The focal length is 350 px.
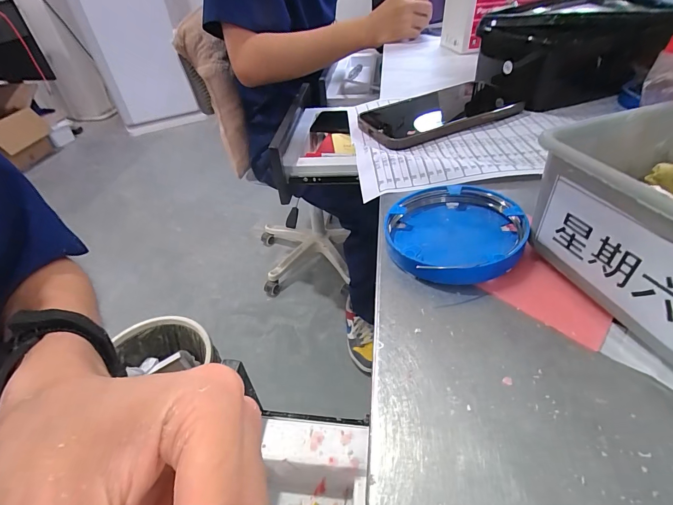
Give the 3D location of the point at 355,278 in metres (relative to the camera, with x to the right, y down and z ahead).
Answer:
(0.053, 0.073, 0.978)

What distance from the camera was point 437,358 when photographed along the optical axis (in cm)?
15.5

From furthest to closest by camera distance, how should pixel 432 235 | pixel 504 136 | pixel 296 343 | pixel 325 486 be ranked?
pixel 296 343, pixel 504 136, pixel 325 486, pixel 432 235

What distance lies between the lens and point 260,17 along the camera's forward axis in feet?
2.239

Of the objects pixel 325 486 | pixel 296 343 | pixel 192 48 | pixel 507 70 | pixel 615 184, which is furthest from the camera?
pixel 296 343

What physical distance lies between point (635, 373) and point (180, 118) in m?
2.895

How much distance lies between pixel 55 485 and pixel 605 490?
16.9 cm

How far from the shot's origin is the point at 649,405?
0.132m

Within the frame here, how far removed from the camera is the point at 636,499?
11.1 centimetres

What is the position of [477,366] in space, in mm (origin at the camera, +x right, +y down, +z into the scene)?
(61, 49, 149)

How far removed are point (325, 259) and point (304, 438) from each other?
114.2 cm

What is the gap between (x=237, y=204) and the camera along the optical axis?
176.5cm

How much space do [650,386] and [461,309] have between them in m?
0.076

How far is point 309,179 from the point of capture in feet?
2.003

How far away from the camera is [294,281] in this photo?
1355 millimetres

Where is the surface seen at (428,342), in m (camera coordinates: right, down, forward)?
(0.043, 0.042, 0.162)

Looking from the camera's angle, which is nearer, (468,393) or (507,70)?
(468,393)

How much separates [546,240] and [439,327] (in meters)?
0.073

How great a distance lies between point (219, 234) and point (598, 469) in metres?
1.780

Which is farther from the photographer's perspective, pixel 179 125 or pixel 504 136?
pixel 179 125

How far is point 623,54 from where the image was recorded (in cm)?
37.9

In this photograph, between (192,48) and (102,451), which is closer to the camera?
(102,451)

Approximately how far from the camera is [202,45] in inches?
34.51
